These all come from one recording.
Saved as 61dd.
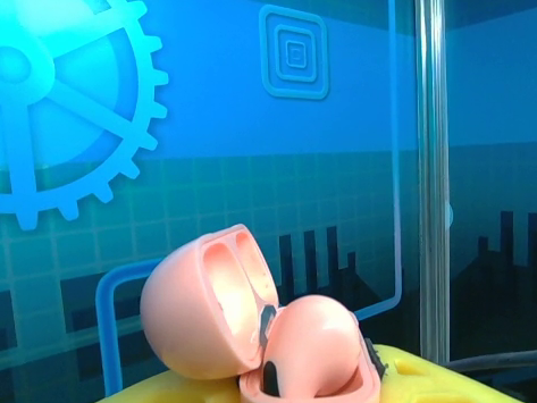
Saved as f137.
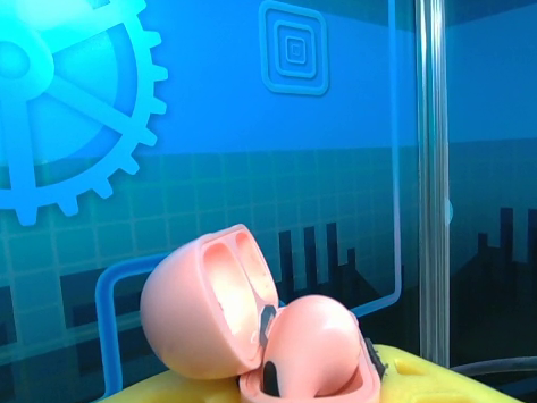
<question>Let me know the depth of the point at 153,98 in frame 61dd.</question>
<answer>19.1 in</answer>
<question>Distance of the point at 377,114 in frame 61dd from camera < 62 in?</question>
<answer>yes</answer>
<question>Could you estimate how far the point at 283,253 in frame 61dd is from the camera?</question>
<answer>23.3 in</answer>
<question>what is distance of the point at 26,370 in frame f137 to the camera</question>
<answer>16.5 in</answer>
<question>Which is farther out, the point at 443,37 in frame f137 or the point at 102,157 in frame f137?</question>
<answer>the point at 443,37 in frame f137</answer>
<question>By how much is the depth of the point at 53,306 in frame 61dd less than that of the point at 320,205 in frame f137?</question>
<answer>7.7 in</answer>
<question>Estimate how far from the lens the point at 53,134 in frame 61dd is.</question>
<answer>16.9 in</answer>
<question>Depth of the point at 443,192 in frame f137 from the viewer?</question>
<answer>28.9 in</answer>
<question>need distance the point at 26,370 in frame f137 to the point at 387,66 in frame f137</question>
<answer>24.4 in</answer>
